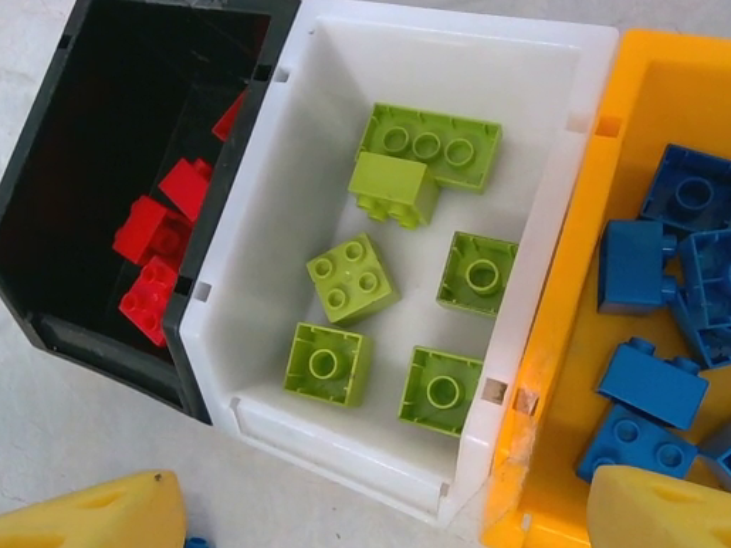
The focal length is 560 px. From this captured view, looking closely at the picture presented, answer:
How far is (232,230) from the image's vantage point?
21.1 centimetres

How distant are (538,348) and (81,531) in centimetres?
12.9

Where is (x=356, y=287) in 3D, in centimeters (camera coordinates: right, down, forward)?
(-0.4, 0.6, 24.7)

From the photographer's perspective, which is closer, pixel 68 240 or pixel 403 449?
pixel 403 449

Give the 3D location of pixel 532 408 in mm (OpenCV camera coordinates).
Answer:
(49, 39, 161)

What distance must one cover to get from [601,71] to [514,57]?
3.4 cm

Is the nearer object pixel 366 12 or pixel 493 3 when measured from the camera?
pixel 366 12

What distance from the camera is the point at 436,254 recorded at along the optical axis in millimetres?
261

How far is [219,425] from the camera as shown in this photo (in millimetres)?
242

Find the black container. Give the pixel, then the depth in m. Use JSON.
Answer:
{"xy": [27, 188], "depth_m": 0.258}

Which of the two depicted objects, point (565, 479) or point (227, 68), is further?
point (227, 68)

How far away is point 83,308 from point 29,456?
0.096 metres

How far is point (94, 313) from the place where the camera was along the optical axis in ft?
1.011

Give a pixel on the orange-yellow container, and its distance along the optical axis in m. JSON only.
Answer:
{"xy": [567, 415], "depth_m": 0.226}

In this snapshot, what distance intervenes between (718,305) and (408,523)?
15.2 centimetres

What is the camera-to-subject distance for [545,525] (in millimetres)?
182

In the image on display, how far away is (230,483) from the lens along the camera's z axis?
27.3 centimetres

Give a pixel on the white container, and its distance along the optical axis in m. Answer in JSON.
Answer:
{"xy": [338, 429], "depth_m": 0.219}

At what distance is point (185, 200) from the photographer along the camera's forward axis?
0.893 ft

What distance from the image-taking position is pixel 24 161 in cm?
25.5
